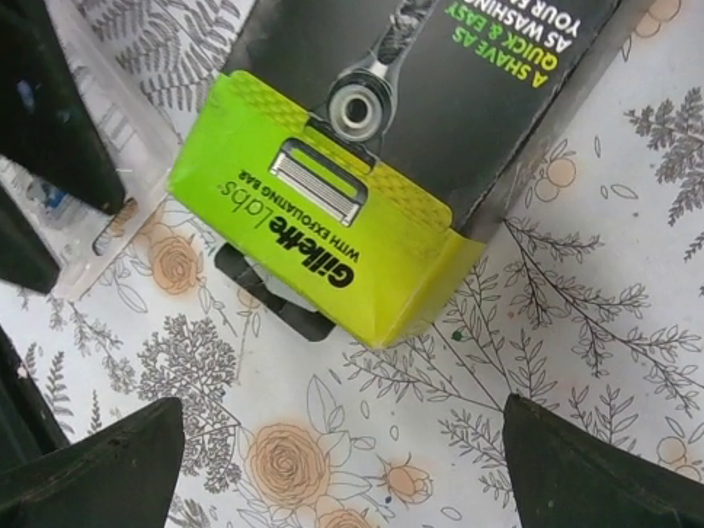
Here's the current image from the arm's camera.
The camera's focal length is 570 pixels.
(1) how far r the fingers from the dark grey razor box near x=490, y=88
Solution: 9.7 centimetres.
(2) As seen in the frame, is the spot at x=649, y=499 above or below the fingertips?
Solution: Below.
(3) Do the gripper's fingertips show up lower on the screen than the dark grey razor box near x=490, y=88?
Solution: Yes.
